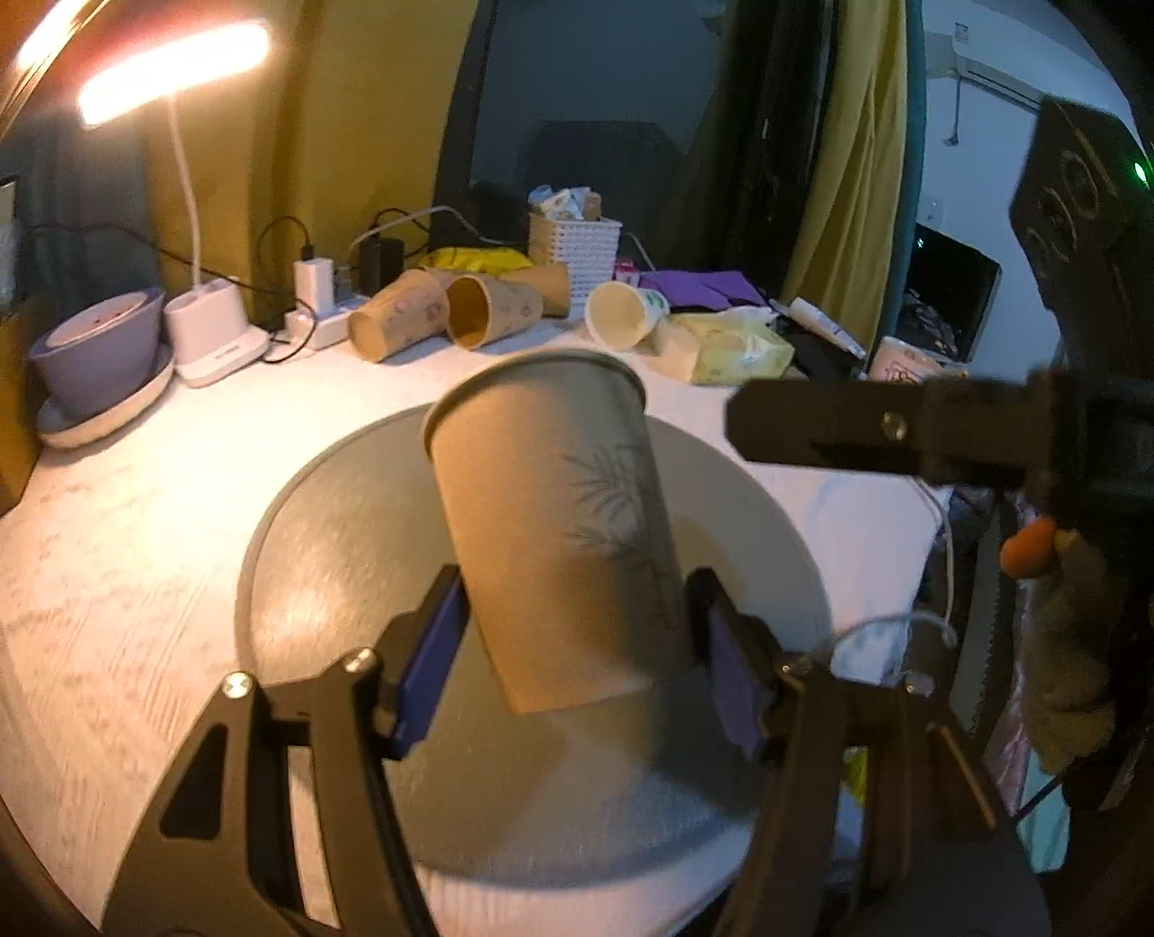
Width of the brown paper cup at (539, 447) please. (in millimetres) Answer in a sentence.
Answer:
It measures about 57 millimetres.
Let me know the depth of the brown paper cup at (539, 447). (in millimetres) Answer in a sentence.
Answer:
That's 106 millimetres.
